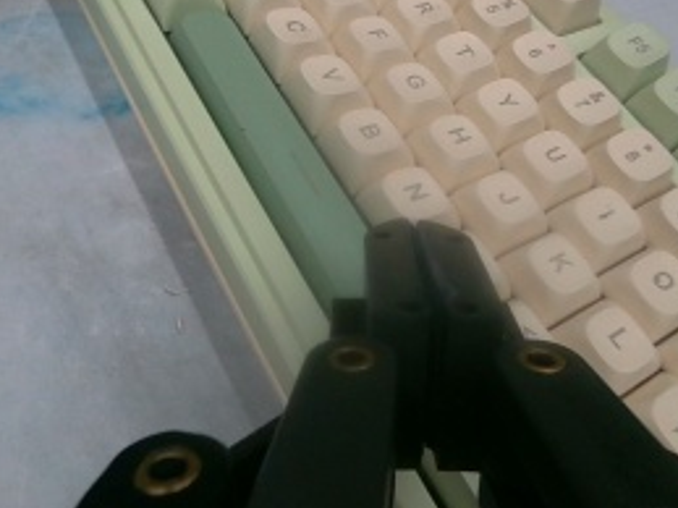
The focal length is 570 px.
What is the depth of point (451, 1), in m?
0.163
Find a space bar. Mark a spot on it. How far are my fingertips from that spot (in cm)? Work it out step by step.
Where the fingertips would meet: pixel (410, 287), depth ≈ 11.2 cm
Space bar: pixel (318, 221), depth ≈ 11.6 cm
Forward = object depth − fingertip depth = 11.6 − 11.2 = 0.4 cm
Right of the fingertips ≈ -1.8 cm
Down from the fingertips ≈ -1.3 cm
Total distance = √(forward² + right² + down²) = √(0.4² + (-1.8)² + (-1.3)²) = 2.3 cm
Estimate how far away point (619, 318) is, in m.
0.116
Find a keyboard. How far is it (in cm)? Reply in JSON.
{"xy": [373, 79], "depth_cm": 14.3}
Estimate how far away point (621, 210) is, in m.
0.130
